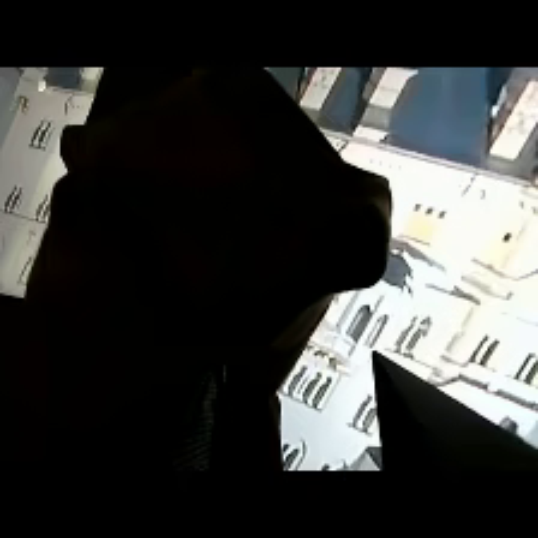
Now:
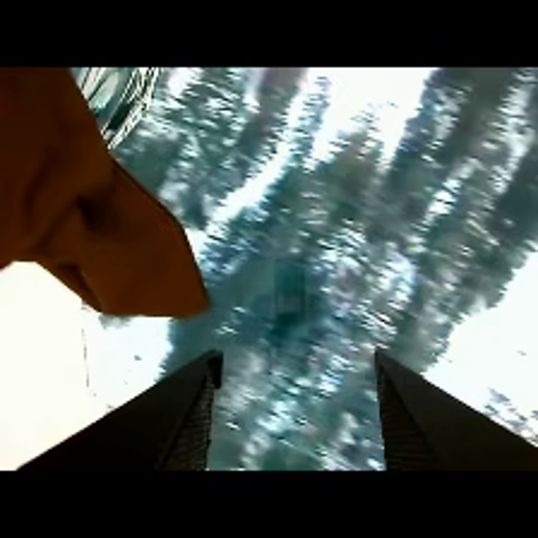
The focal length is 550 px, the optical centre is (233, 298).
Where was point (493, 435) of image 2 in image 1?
on the gripper
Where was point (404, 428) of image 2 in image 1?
on the gripper
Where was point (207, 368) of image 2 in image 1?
on the gripper
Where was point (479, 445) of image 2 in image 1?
on the gripper
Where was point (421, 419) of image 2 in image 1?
on the gripper
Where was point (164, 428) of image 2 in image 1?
on the gripper
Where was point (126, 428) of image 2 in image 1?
on the gripper
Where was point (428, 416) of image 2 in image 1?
on the gripper
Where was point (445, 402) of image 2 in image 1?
on the gripper
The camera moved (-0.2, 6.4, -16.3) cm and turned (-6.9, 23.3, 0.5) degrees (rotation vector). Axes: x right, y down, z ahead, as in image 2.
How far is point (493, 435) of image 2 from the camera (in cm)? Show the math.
Same point in image 1: it moves with the camera, so can't triangulate
Depth ≈ 11.1 cm
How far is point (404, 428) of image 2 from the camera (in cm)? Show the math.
Same point in image 1: it moves with the camera, so can't triangulate
Depth ≈ 13.4 cm
